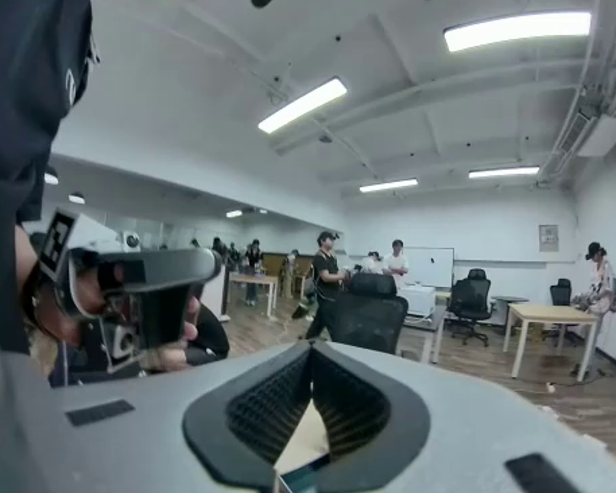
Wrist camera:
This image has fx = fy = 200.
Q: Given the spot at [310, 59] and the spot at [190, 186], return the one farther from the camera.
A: spot at [190, 186]
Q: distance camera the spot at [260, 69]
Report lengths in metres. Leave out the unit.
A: 2.28
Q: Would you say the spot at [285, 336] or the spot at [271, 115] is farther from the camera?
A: spot at [285, 336]
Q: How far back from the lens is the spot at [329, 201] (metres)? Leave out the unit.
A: 5.46
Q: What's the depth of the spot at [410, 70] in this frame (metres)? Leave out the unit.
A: 1.92
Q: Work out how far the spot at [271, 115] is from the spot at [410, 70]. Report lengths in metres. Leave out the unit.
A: 1.88
